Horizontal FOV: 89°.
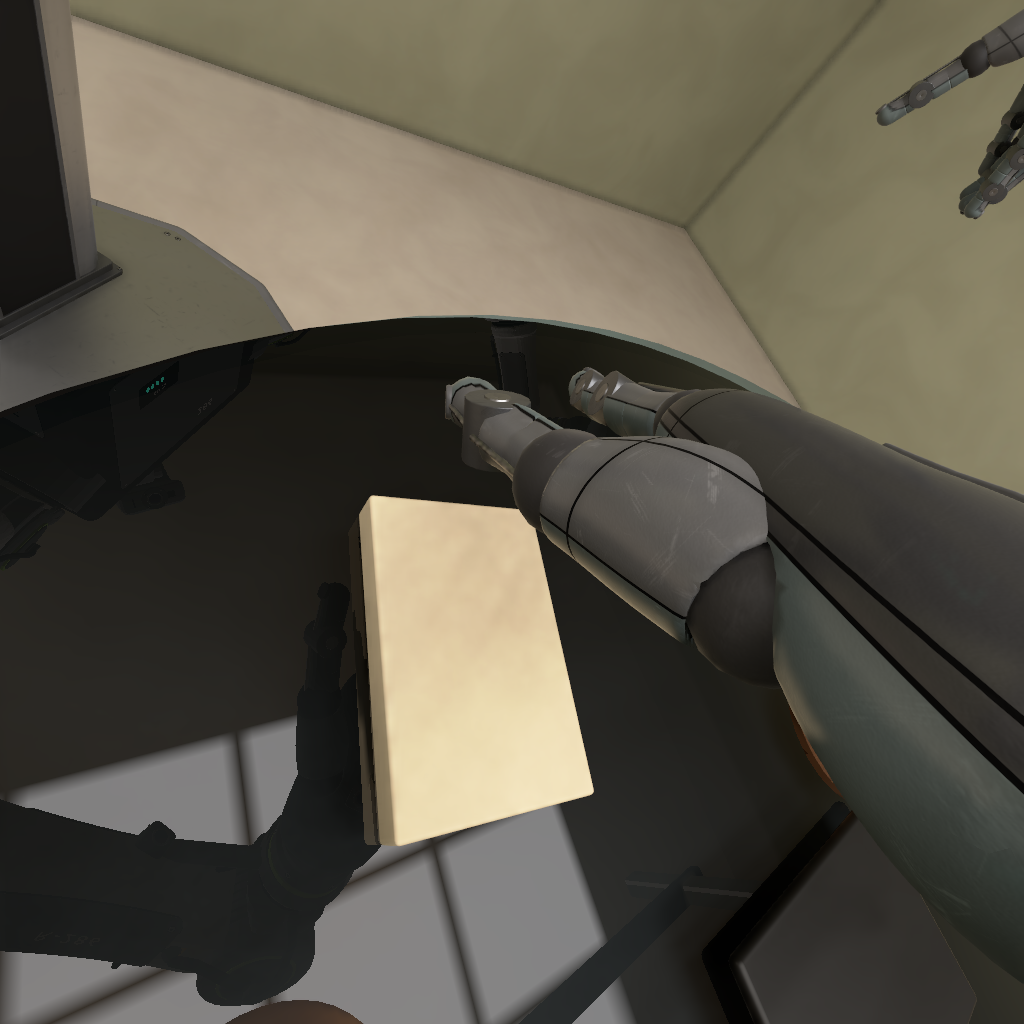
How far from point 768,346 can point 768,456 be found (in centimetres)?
299.5

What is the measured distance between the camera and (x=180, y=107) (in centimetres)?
138.2

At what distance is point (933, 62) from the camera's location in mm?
2042

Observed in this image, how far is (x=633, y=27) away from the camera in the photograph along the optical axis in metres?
1.879

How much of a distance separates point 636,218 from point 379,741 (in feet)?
9.862

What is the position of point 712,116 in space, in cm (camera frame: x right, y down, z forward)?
(90.5, -178.4, 234.8)

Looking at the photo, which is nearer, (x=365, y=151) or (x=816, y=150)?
(x=365, y=151)

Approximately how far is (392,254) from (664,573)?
1.688m

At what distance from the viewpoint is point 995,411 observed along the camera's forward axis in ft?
6.646

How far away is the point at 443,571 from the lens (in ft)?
0.785

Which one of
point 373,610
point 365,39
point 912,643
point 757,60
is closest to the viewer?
point 912,643

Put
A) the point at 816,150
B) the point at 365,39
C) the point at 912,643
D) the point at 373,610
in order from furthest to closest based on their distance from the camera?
the point at 816,150 > the point at 365,39 > the point at 373,610 > the point at 912,643

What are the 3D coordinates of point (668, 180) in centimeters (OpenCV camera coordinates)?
(77.9, -165.0, 259.0)

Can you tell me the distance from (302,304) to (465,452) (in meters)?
1.319

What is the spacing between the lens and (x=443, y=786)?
0.196m

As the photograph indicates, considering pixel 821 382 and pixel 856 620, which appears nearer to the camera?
pixel 856 620

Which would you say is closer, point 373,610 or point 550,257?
point 373,610

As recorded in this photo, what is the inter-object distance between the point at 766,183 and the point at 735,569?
10.597 ft

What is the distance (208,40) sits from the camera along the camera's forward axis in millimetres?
1481

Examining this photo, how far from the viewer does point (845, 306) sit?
2380 millimetres

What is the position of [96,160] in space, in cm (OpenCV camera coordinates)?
(-93.4, -79.0, 117.0)

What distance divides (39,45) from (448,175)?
1.627 metres

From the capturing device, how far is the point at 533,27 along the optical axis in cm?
175.9
